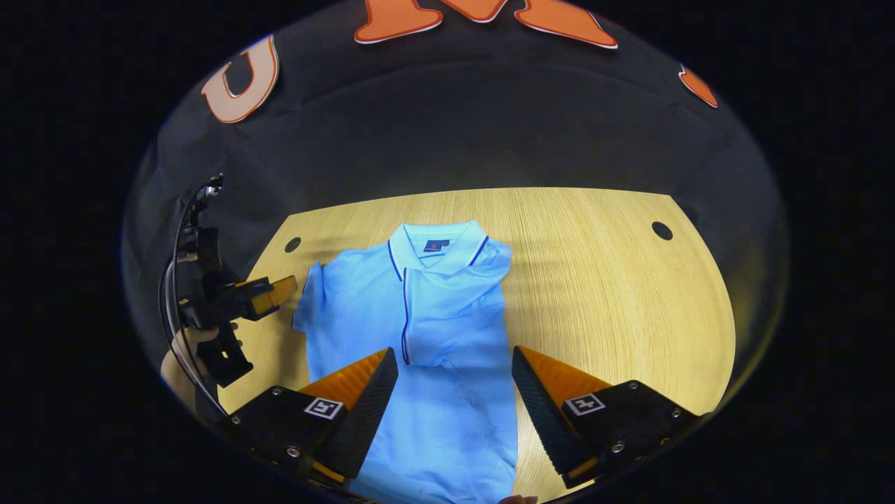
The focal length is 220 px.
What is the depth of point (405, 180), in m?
0.454
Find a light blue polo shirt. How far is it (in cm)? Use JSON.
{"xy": [405, 295], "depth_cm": 30.5}
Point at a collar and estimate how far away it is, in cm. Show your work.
Pixel: (461, 254)
Endpoints: (389, 253), (486, 241)
Apparent size = √((486 − 389)² + (253 − 241)²) = 98 px
Actual size ≈ 16.4 cm
Depth = focal length × actual size ÷ apparent size = 220 × 16.4 ÷ 98 = 36.8 cm
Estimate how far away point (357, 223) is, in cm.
46.9
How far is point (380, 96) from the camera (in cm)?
24.7
